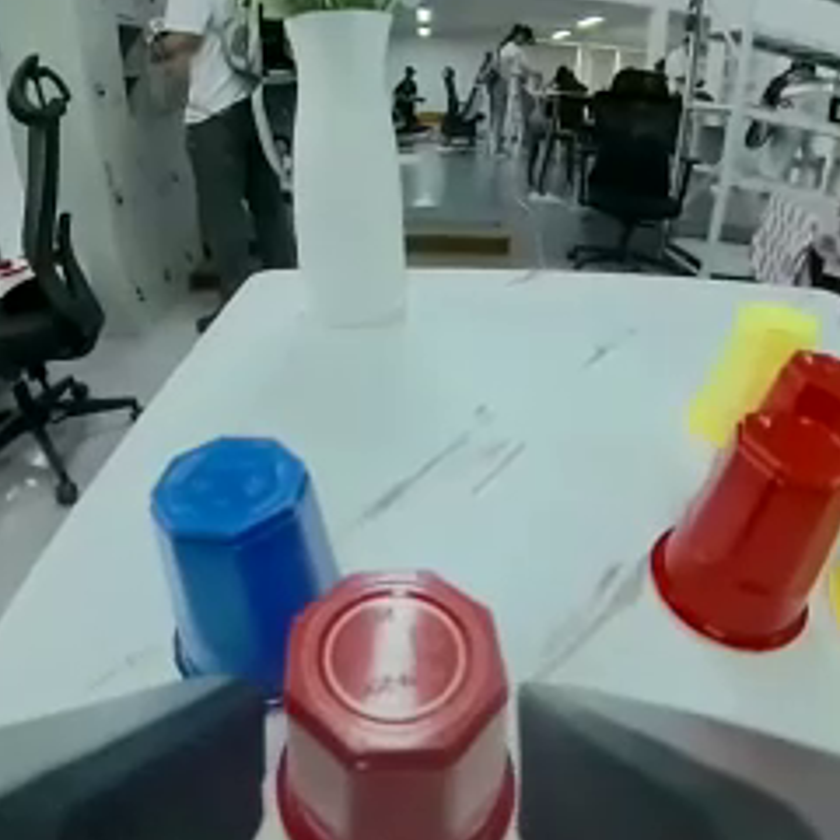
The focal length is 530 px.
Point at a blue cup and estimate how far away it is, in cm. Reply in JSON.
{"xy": [239, 551], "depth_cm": 14.1}
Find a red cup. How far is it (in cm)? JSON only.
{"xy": [397, 729], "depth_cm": 9.4}
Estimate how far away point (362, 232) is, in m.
0.40
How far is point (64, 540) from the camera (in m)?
0.24
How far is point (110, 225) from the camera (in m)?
2.00
